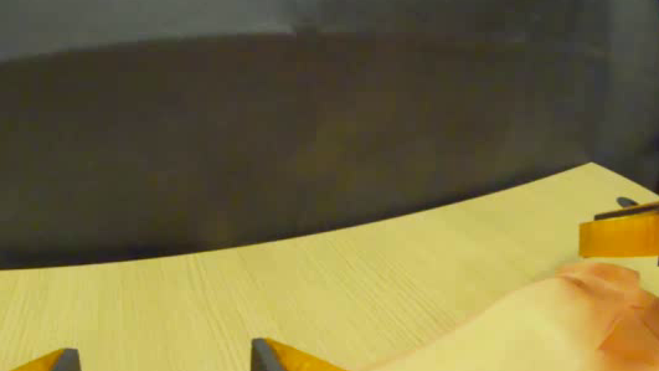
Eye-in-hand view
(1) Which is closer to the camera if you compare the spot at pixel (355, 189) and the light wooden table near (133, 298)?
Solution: the light wooden table near (133, 298)
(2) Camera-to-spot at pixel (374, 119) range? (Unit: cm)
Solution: 36.7 cm
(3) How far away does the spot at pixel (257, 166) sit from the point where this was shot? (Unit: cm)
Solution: 32.8 cm
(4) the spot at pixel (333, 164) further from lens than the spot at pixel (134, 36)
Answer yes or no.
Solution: yes
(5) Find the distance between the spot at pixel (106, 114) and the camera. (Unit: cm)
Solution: 25.2 cm
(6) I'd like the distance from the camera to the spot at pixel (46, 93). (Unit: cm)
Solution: 22.3 cm
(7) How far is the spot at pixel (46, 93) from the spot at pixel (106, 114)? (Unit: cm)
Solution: 4.9 cm
